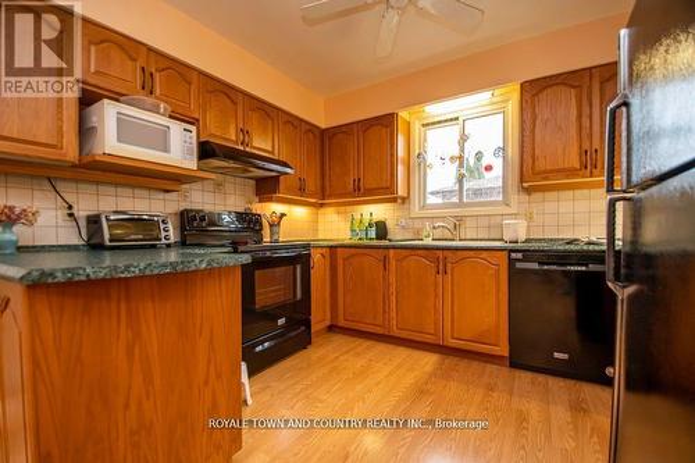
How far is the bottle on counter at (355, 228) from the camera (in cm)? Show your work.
Edges: (353, 214), (354, 239)
True size ≈ 28.1 cm
Size in pixels = √((354 − 353)² + (239 − 214)²) = 25 px
Focal length ≈ 310 px
Distance = focal length × true size ÷ size in pixels = 310 × 28.1 ÷ 25 = 348.4 cm
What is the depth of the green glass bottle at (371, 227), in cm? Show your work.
Edges: (371, 212), (371, 240)
True size ≈ 29.2 cm
Size in pixels = 240 − 212 = 28 px
Distance = focal length × true size ÷ size in pixels = 310 × 29.2 ÷ 28 = 323.3 cm
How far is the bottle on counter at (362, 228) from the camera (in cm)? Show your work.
Edges: (362, 212), (362, 240)
True size ≈ 29.6 cm
Size in pixels = 240 − 212 = 28 px
Distance = focal length × true size ÷ size in pixels = 310 × 29.6 ÷ 28 = 327.7 cm
